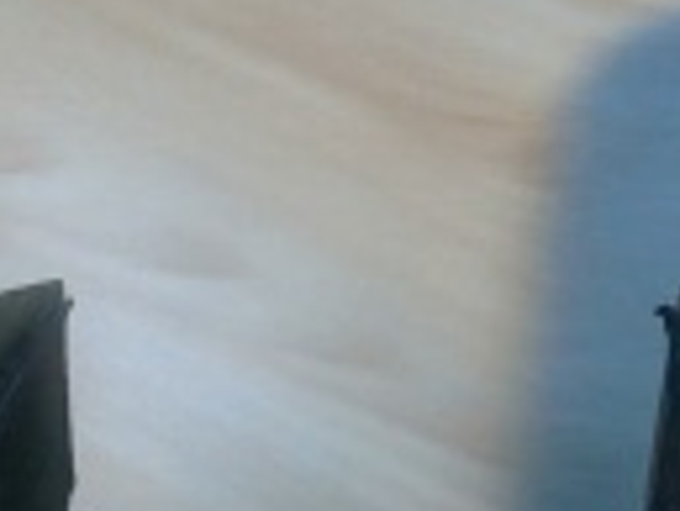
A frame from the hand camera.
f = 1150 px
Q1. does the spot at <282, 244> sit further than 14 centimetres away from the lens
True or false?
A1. true

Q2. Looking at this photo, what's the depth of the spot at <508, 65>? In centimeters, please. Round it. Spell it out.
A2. twenty-seven centimetres

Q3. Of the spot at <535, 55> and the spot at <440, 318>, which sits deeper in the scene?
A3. the spot at <535, 55>

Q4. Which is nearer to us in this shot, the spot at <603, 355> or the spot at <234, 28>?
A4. the spot at <603, 355>

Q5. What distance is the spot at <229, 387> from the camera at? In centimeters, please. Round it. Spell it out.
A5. twenty-two centimetres

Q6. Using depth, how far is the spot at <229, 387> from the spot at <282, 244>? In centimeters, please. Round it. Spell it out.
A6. three centimetres

